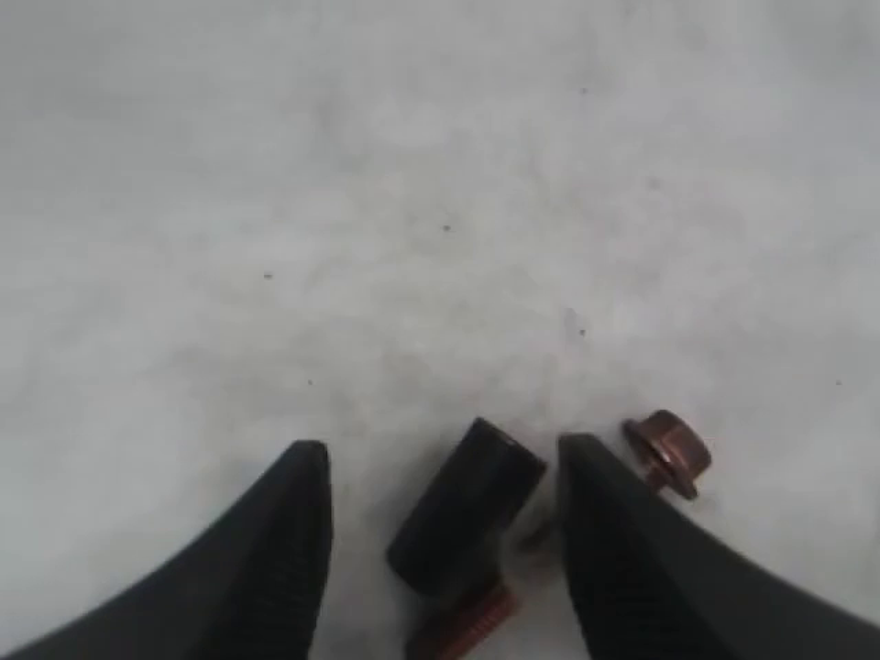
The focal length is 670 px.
Q1. Is it accurate to tell a viewer of this photo that the black sleeve at 468,517 sits on the left side of the loose copper bolt at 670,450?
A1. yes

Q2. Told to pick the object farther left in the photo, which should the robot choose: the loose copper bolt at 670,450 or the black sleeve at 468,517?
A2. the black sleeve

